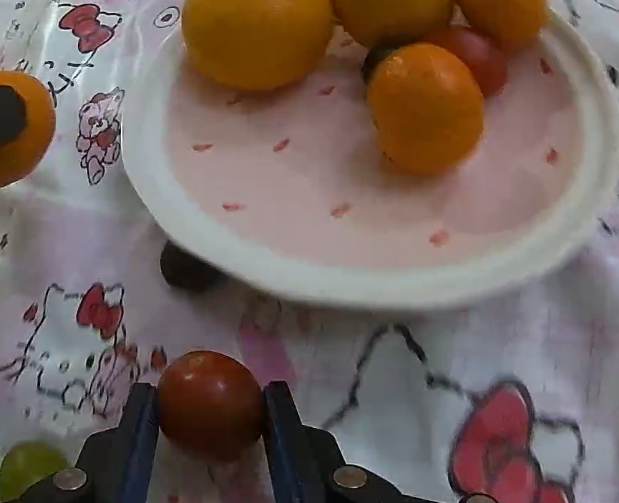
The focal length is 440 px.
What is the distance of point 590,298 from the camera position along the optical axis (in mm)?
122

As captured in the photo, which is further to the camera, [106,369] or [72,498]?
[106,369]

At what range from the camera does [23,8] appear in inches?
11.51

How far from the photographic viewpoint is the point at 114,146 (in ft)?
0.608

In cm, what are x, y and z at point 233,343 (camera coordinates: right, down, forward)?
(-2.6, 3.1, 14.8)

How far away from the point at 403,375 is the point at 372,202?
6.0 centimetres

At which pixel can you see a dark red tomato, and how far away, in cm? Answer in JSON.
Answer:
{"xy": [210, 406], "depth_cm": 10.2}

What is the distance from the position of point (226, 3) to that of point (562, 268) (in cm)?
15.4

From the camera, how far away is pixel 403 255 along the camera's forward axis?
5.39 inches

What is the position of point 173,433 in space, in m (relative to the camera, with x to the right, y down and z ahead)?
(-0.034, 0.047, 0.104)

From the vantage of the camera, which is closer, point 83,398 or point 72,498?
point 72,498

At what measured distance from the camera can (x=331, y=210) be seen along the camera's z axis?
15.6cm

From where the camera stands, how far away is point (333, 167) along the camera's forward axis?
6.53 inches

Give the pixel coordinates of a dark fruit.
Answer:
(183,267)

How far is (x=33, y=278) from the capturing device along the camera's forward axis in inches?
6.58

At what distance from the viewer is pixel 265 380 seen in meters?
0.142

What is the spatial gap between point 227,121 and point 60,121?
0.300ft

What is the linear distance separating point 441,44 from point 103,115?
157mm

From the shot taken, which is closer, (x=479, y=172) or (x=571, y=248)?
(x=571, y=248)
